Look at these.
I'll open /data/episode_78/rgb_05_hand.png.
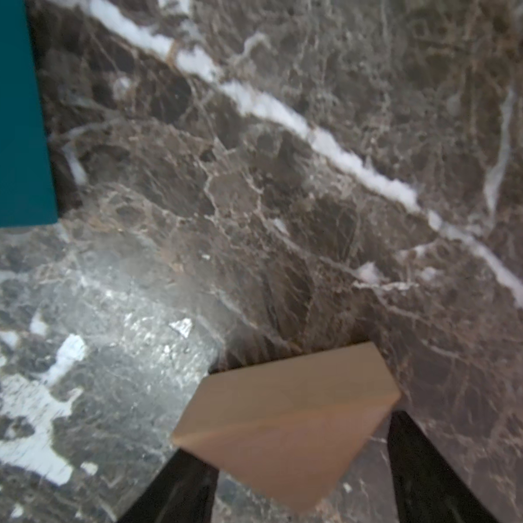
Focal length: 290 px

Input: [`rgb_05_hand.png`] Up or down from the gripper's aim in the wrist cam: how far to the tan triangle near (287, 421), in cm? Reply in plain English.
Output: The up/down offset of the tan triangle near (287, 421) from the tool axis, in the gripper's own frame, is 2.1 cm up.
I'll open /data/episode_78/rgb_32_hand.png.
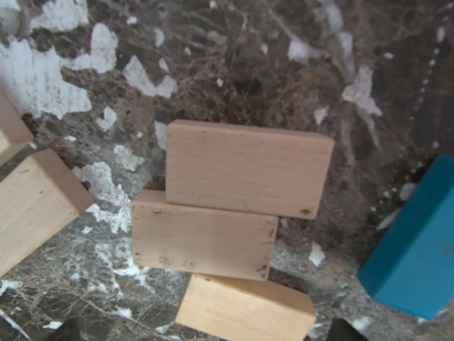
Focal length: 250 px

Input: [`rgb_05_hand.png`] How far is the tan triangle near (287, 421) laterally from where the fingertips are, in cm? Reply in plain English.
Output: Measured sideways from the fingers, the position of the tan triangle near (287, 421) is 0.5 cm left.
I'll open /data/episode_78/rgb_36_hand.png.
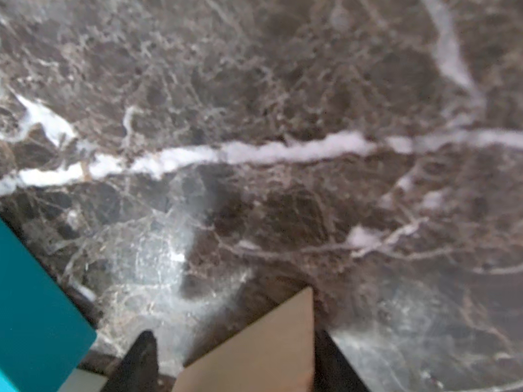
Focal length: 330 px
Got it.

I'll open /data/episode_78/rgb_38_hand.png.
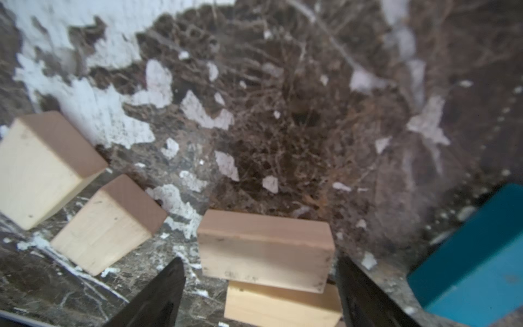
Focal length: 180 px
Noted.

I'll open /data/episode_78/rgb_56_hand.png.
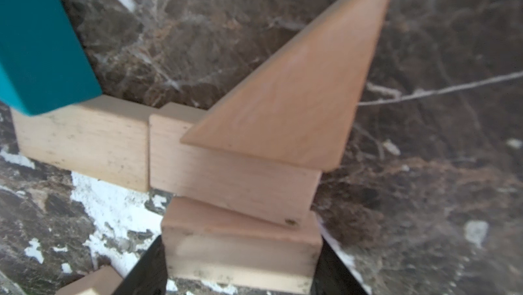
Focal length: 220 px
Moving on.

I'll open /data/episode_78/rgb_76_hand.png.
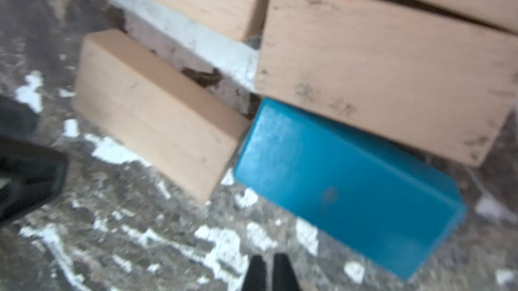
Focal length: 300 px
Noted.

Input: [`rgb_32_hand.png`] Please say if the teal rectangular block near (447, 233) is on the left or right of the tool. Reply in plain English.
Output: With the gripper as reference, the teal rectangular block near (447, 233) sits to the right.
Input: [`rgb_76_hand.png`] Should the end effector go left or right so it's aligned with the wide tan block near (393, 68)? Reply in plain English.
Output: With respect to the fingers, the wide tan block near (393, 68) is located on the right.
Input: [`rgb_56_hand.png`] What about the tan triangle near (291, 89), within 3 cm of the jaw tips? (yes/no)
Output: no
